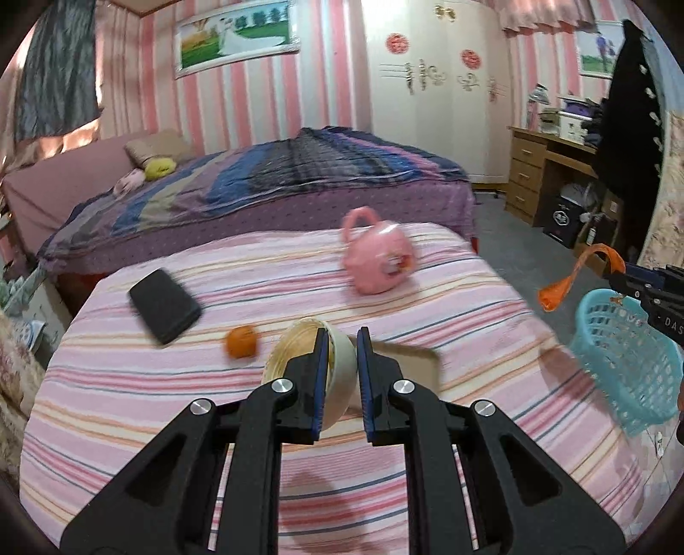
> Is the distance from the camera to the wrapper at pixel <559, 287> smaller than the distance from the camera to the black phone at pixel <165, 304>? Reply YES or NO.
YES
> Is the distance from the camera to the pink mug at pixel <378, 258> smaller than the distance from the camera to point <387, 448>? Reply YES or NO.
NO
> Is the distance from the camera to the cream paper cup at pixel <343, 377> smaller than the distance from the camera to point <290, 115>? Reply YES or NO.
YES
> Is the distance from the camera to point <318, 404> smaller than the distance from the camera to point <155, 282>? Reply YES or NO.
YES
> Is the distance from the camera to point <389, 383> smaller than the distance from the camera to point <476, 296>? Reply YES or NO.
YES
> From the camera, how far is point <477, 285>, in millimetres? Digits only.
309
